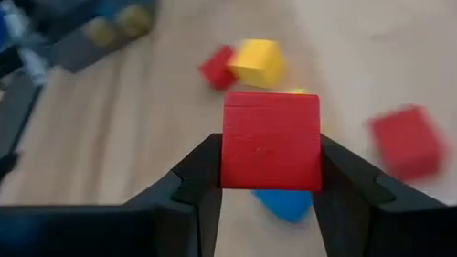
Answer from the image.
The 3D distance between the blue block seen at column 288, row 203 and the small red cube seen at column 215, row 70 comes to 141 millimetres.
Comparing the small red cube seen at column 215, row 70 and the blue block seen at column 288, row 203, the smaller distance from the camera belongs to the blue block.
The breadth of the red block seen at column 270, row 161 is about 29 millimetres.
